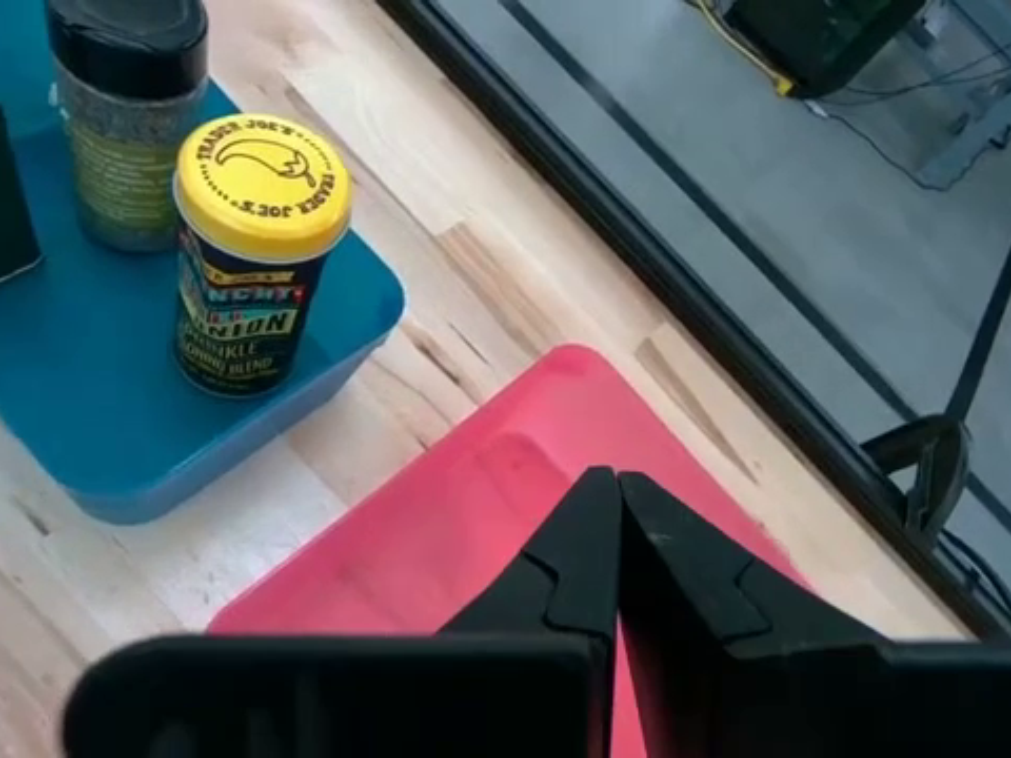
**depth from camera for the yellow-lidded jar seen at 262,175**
roughly 19.9 centimeters

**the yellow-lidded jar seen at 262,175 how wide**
roughly 4.5 centimeters

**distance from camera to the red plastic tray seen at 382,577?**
roughly 27.5 centimeters

